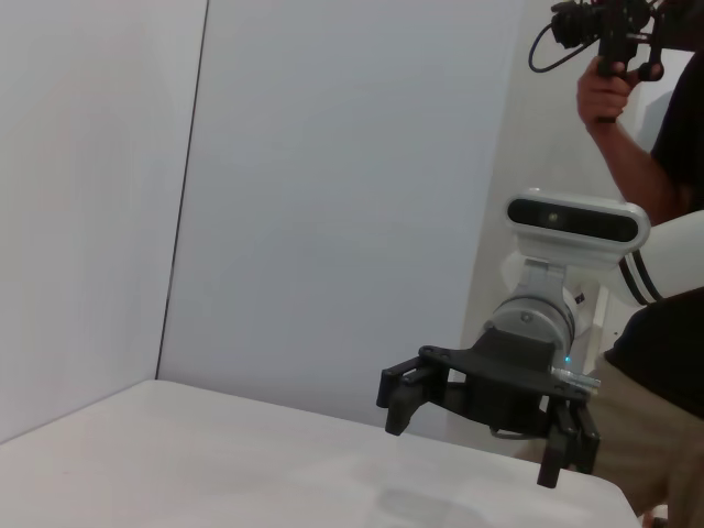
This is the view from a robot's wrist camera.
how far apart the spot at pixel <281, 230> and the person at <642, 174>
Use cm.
51.5 cm
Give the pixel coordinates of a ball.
There isn't a ball in this view.
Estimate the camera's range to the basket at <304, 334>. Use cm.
No basket in view, so I can't say.
